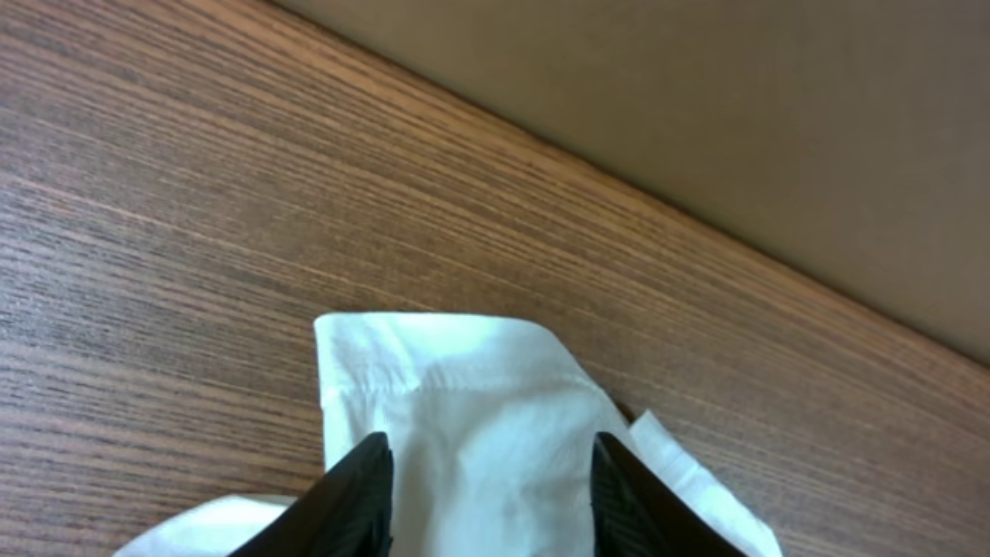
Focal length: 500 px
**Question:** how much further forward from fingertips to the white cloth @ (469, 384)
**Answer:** The along-axis distance from the fingertips to the white cloth @ (469, 384) works out to 1.7 in.

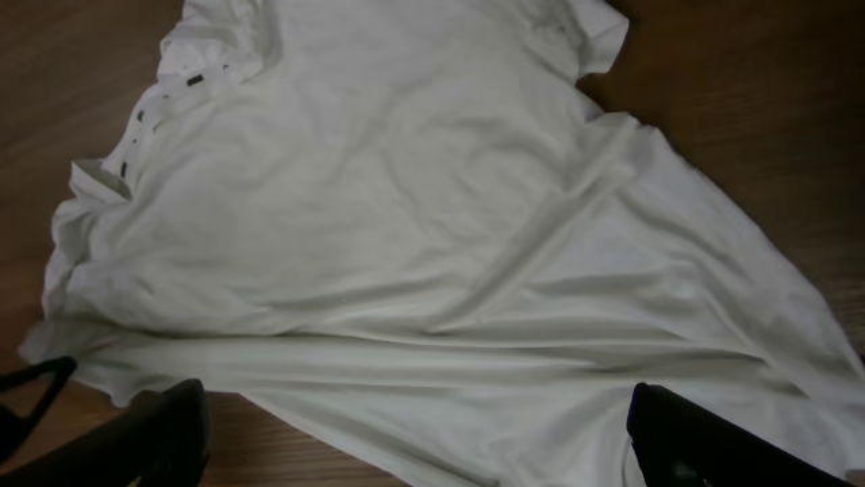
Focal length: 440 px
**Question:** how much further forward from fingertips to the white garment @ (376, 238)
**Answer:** The along-axis distance from the fingertips to the white garment @ (376, 238) works out to 9.7 in.

